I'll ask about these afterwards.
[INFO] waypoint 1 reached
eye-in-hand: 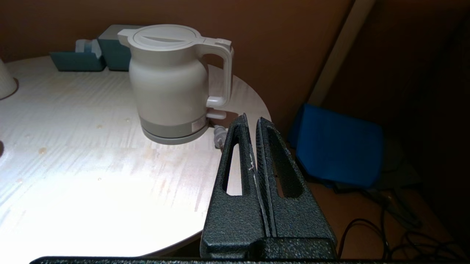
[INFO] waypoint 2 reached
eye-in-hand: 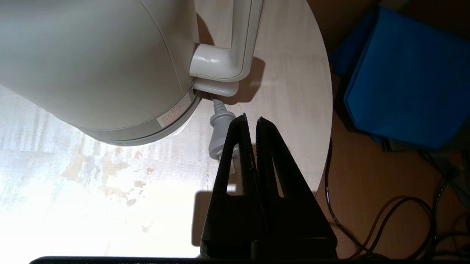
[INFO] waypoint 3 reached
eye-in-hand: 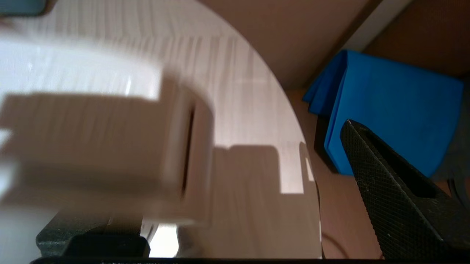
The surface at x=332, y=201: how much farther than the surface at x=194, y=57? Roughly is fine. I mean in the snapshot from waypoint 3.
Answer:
approximately 26 centimetres
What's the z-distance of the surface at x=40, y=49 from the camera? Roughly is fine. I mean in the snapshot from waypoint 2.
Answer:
approximately 11 centimetres
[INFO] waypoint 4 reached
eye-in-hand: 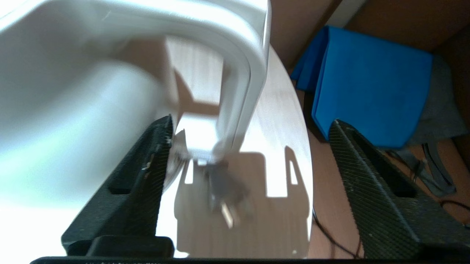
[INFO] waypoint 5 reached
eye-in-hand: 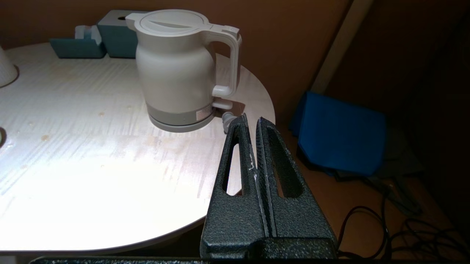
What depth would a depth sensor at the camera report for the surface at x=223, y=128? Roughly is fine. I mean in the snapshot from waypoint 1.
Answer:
approximately 47 centimetres
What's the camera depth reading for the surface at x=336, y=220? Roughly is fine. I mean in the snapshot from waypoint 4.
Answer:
approximately 51 centimetres
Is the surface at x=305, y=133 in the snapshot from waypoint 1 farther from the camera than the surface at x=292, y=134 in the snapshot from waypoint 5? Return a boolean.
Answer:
false
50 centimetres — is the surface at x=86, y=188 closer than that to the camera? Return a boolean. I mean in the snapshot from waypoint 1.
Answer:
true
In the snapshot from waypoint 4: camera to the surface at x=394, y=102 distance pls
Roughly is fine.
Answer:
approximately 54 centimetres
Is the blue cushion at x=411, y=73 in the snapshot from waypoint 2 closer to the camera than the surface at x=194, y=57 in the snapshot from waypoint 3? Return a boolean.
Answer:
false
